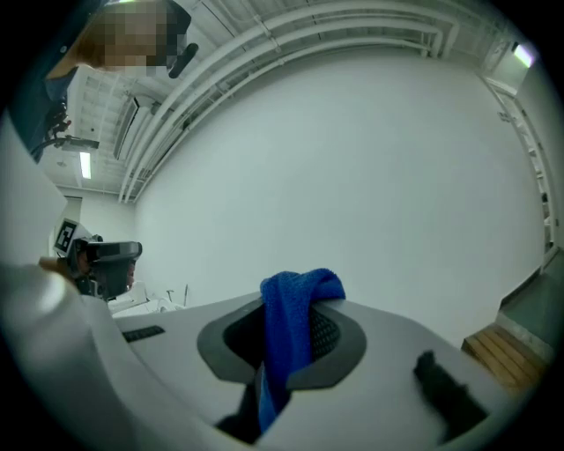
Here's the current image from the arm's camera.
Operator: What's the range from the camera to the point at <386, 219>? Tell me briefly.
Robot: Close to 536 mm.
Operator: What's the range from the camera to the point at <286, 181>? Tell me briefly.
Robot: Close to 743 mm.
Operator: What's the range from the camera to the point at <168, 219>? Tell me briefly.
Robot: Close to 1344 mm.
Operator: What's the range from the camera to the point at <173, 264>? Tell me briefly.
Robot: Close to 1282 mm.
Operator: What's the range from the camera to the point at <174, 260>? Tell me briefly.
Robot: Close to 1261 mm.
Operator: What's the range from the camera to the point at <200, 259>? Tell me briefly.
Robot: Close to 1055 mm.
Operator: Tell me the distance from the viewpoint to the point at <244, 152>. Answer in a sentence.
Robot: It's 882 mm away.
